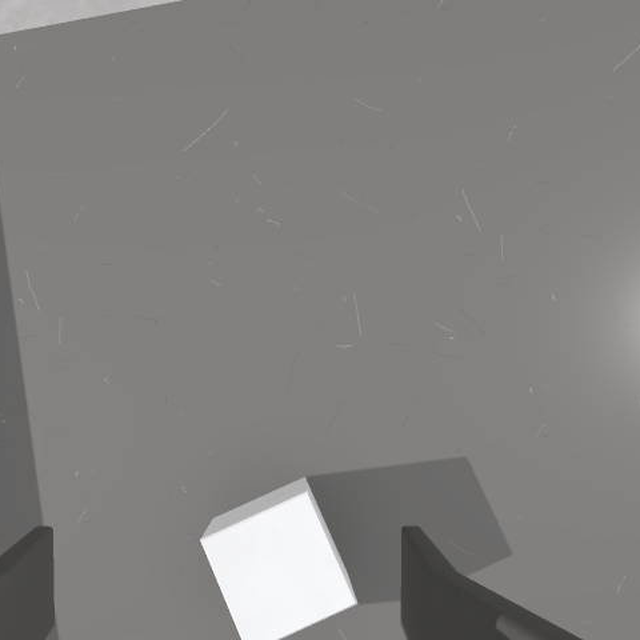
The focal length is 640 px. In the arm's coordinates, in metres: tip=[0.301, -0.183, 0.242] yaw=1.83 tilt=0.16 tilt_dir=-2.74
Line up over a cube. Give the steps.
Cube: at (278, 564)
Spot straight below the gripper: (259, 481)
Offset right in the image ≈ 0.010 m
Offset up in the image ≈ -0.025 m
Image right, in the arm's axes = (cos(yaw), sin(yaw)) = (cos(1.83), sin(1.83)) = (-0.256, 0.967)
Image up, in the arm's axes = (-sin(yaw), cos(yaw)) = (-0.967, -0.256)
Move = offset right × image right + offset up × image up = 0.010 × (-0.256, 0.967) + (-0.025) × (-0.967, -0.256) = (0.022, 0.016) m
Goal = tip + move = (0.301, -0.183) + (0.022, 0.016) = (0.323, -0.167) m
Distance to move = √(0.022² + 0.016²) = 0.027 m
Lined up before the move (within 0.02 m)? 0.027 ≥ 0.02, so no
